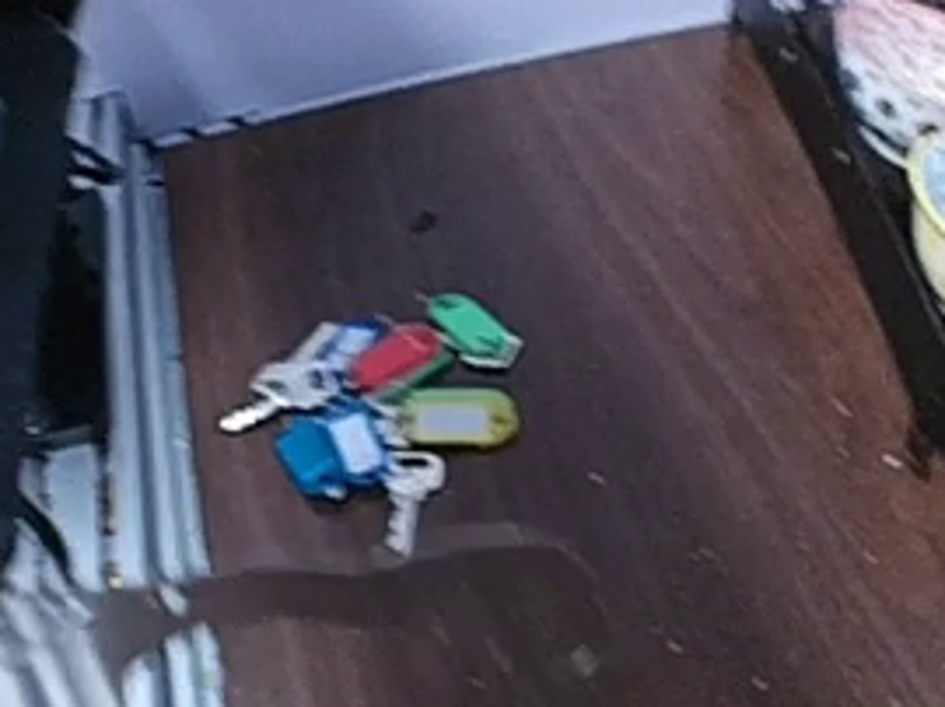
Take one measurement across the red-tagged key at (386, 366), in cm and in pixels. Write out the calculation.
True size ≈ 4.8 cm
Endpoints: (353, 386), (440, 334)
Apparent size = sqrt((440 - 353)^2 + (386 - 334)^2) = 101 px
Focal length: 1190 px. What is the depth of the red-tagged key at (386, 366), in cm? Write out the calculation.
Depth = focal length * true size / apparent size = 1190 * 4.8 / 101 = 56.6 cm
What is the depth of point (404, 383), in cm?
53.1
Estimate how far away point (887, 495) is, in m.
0.451
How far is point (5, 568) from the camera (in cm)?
10.6
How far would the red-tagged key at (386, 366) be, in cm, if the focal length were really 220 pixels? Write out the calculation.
Depth = focal length * true size / apparent size = 220 * 4.8 / 101 = 10.5 cm
